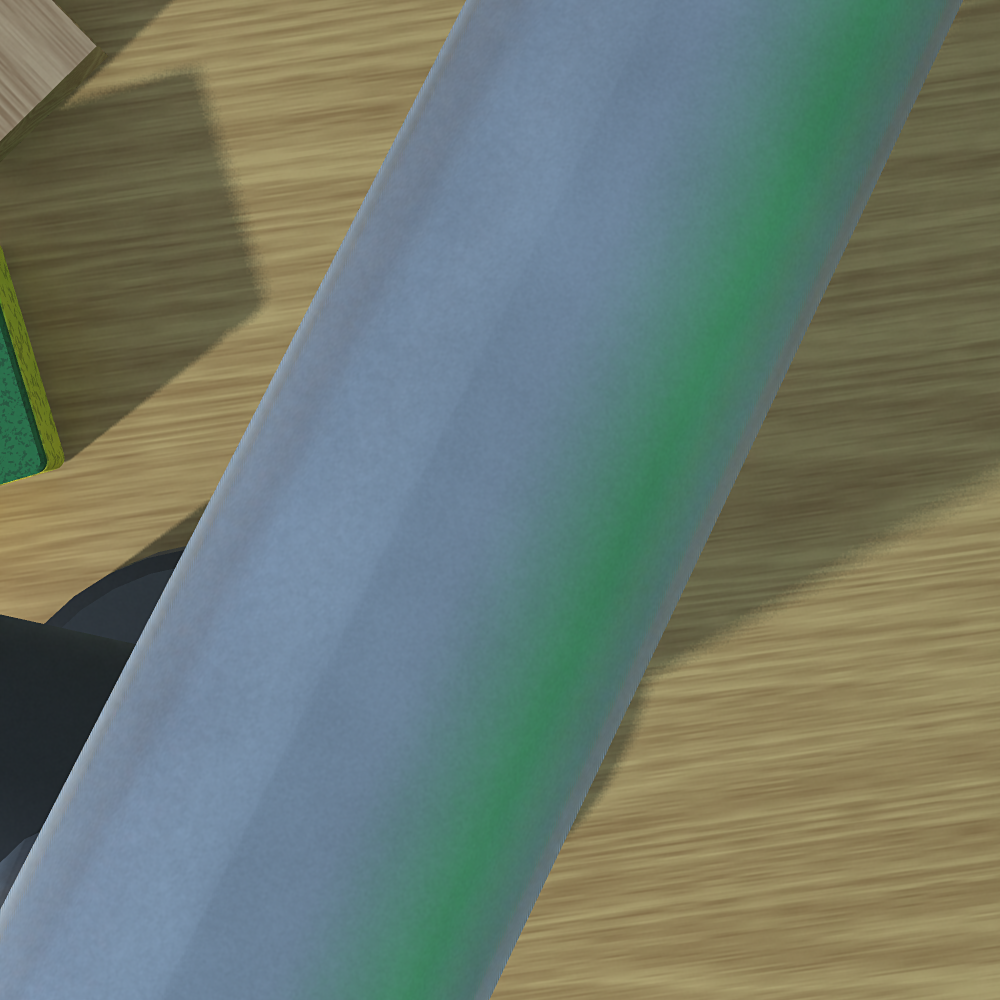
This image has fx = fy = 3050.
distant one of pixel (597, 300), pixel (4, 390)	Pixel (4, 390).
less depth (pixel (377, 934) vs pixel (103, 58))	Pixel (377, 934).
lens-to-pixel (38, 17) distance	31 inches.
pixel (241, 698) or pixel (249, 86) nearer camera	Pixel (241, 698).
